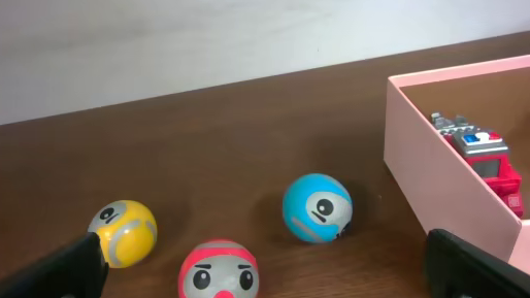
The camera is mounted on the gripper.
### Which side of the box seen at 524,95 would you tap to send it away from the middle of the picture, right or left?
left

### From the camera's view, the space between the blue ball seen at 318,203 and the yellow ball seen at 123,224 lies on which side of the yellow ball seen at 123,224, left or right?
right

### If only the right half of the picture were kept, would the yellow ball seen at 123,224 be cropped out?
yes

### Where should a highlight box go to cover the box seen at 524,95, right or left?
right

